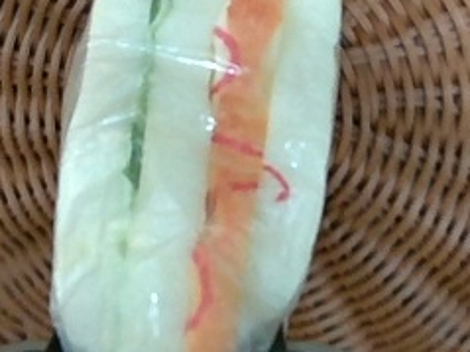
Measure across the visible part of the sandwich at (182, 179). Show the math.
Real size ~ 5.0 cm
Opposite edges: (59, 166), (322, 195)
Size in the image = sqrt((322 - 59)**2 + (195 - 166)**2) = 265 px
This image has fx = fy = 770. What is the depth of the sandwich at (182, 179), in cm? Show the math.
Depth = focal length * real size / size in the image = 770 * 5.0 / 265 = 14.5 cm
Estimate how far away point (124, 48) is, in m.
0.15
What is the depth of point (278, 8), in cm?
16.0
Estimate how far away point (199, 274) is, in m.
0.13
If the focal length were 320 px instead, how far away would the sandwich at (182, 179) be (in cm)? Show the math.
Depth = focal length * real size / size in the image = 320 * 5.0 / 265 = 6.0 cm
